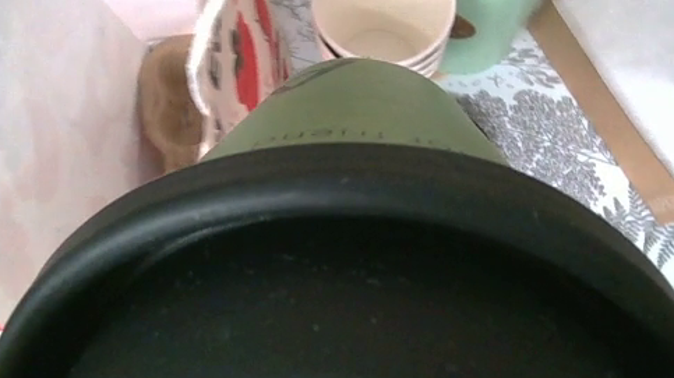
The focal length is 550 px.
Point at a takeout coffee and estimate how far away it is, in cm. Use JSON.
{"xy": [341, 303], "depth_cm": 5.0}
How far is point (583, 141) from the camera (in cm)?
46.8
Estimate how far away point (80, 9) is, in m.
0.342
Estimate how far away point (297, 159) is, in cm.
5.4
